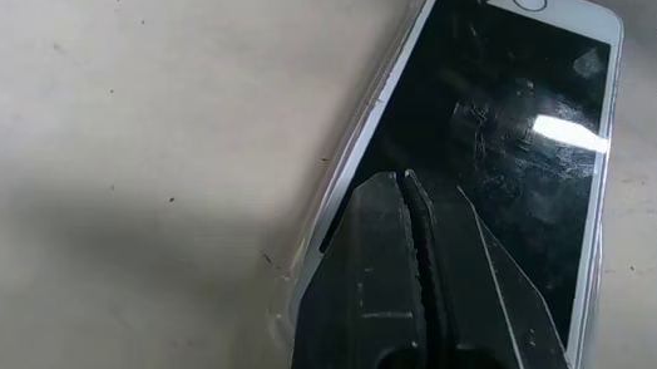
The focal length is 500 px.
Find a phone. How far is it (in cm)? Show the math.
Position in the image: (493, 94)
Opposite edges: (344, 146), (603, 189)
Apparent size = sqrt((603 - 344)^2 + (189 - 146)^2) = 263 px
Physical size ≈ 6.4 cm
Distance = focal length * physical size / apparent size = 500 * 6.4 / 263 = 12.2 cm
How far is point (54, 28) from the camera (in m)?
0.13
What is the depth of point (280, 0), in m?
0.14
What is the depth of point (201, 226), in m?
0.10
